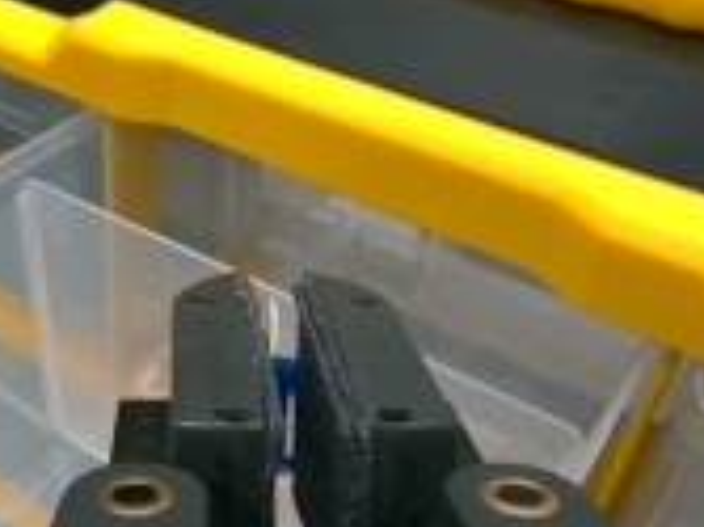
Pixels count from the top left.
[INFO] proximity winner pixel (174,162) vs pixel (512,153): pixel (512,153)
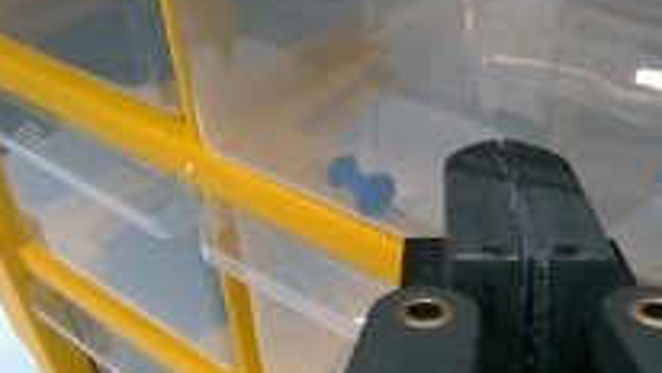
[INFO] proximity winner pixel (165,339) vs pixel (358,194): pixel (358,194)
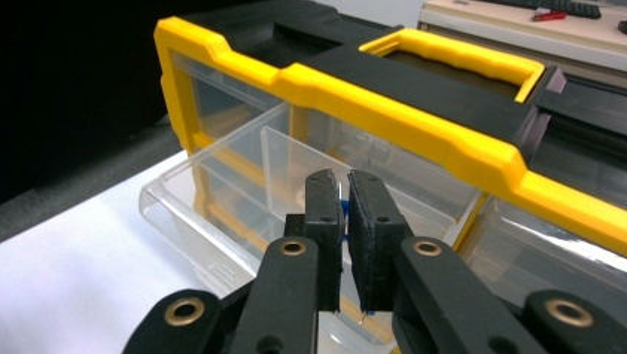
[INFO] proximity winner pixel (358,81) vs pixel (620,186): pixel (620,186)
